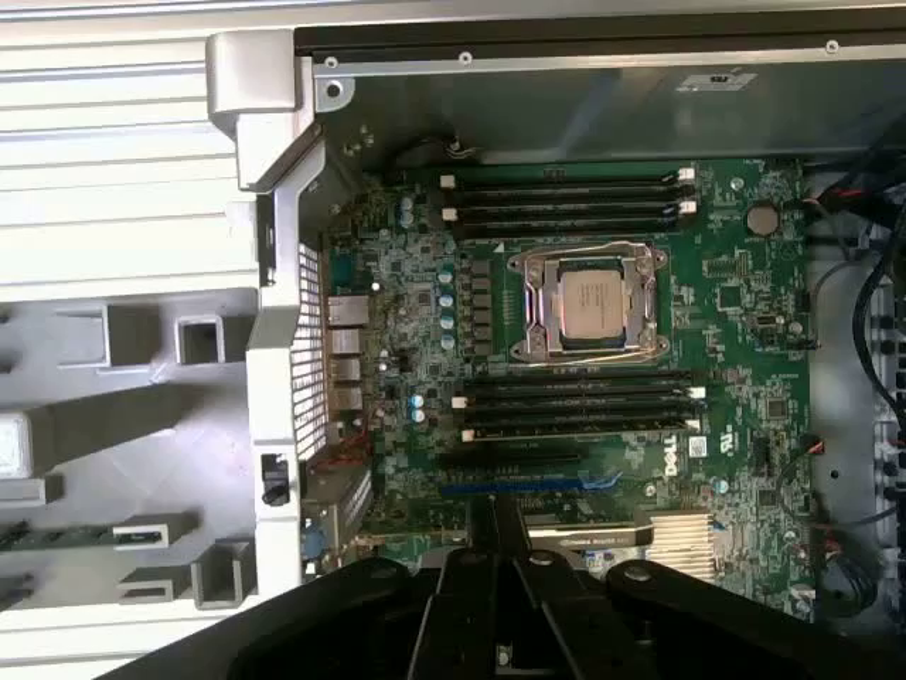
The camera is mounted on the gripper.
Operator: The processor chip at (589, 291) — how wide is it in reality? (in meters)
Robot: about 0.037 metres
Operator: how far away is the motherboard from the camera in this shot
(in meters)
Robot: about 0.352 metres
